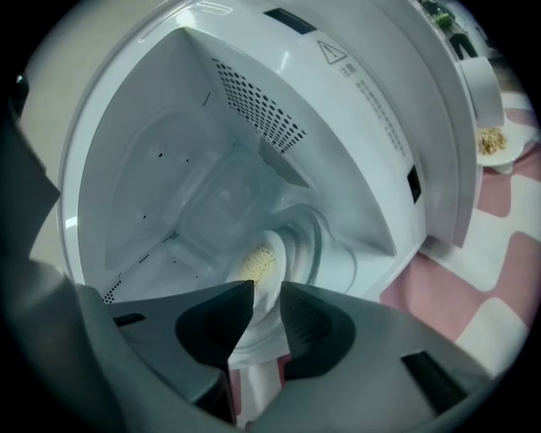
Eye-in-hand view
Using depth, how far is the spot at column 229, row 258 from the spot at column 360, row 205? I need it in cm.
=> About 33.6 cm apart.
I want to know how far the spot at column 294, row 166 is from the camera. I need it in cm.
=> The camera is 11.4 cm from the spot at column 294, row 166.
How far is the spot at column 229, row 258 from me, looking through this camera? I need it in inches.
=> That's 13.1 in.
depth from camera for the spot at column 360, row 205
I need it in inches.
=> Roughly 2.7 in.
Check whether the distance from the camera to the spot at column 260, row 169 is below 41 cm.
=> Yes
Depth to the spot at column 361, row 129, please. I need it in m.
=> It's about 0.038 m away.
